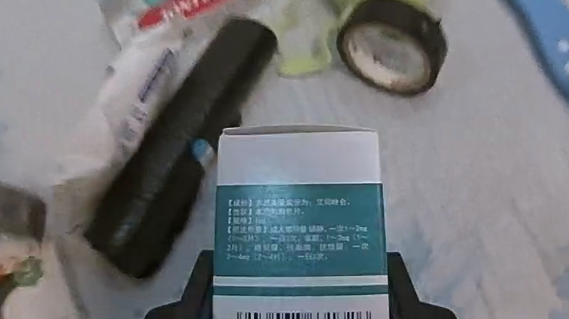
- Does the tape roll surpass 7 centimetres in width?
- No.
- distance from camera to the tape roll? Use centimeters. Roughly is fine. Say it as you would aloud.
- Twenty-five centimetres.
